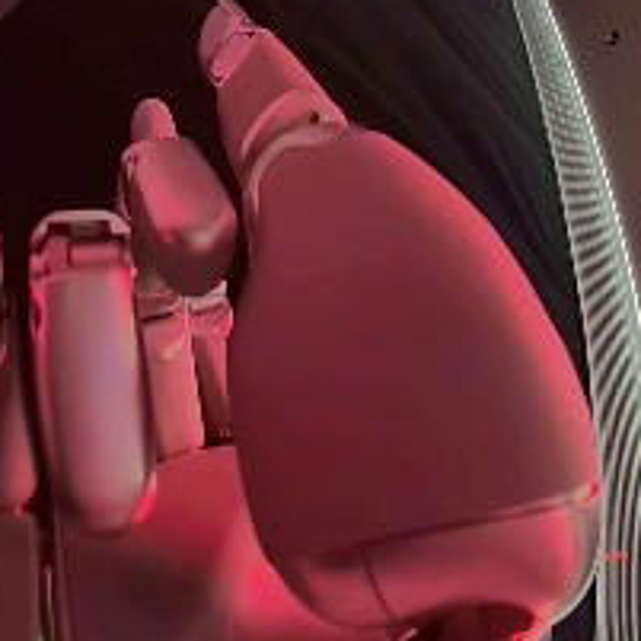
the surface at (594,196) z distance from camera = 161.6 cm
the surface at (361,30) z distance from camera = 107.3 cm
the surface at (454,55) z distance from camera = 143.0 cm
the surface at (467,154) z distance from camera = 125.7 cm
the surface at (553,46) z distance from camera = 203.4 cm
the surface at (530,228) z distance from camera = 142.6 cm
